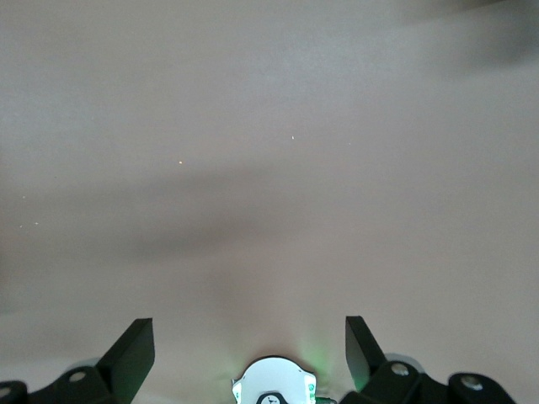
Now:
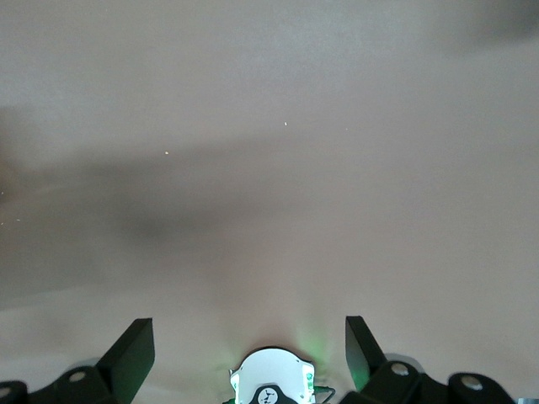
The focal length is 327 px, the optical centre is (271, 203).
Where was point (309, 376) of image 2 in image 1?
[311, 387]
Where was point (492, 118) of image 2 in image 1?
[486, 136]
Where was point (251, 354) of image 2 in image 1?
[253, 363]
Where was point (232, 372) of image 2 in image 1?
[234, 381]
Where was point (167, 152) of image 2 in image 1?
[181, 162]
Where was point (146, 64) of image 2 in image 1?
[165, 80]
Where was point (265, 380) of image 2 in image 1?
[268, 388]
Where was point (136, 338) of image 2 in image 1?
on the gripper
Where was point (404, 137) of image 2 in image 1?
[404, 152]
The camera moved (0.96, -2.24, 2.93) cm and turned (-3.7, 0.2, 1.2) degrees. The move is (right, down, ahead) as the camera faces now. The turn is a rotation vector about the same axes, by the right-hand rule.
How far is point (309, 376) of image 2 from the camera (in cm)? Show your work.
Same point in image 1: (311, 387)
Lens distortion: small
Without the rotation = (311, 387) rotated by (3.7, -0.2, -1.2) degrees = (312, 359)
Parallax in y = 359 - 376 = -17 px
Pixels from centre = 359 - 203 = 156 px
Depth = (focal length × move down - pixels from centre × move ahead) / parallax = (327 × (-2.24) - 156 × 2.93) / (-17) = (-732.48 - 457.08) / (-17) = -1189.56 / (-17) = 70.0 cm
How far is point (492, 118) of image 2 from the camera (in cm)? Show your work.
Same point in image 1: (486, 136)
Lens distortion: small
Without the rotation = (486, 136) rotated by (3.7, -0.2, -1.2) degrees = (486, 109)
Parallax in y = 109 - 118 = -9 px, too small to triangulate
Depth ≈ 54.8 cm
